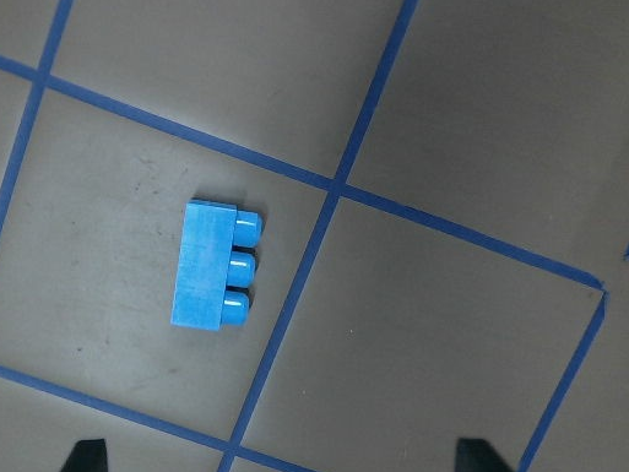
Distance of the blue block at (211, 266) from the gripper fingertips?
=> 0.27 metres.
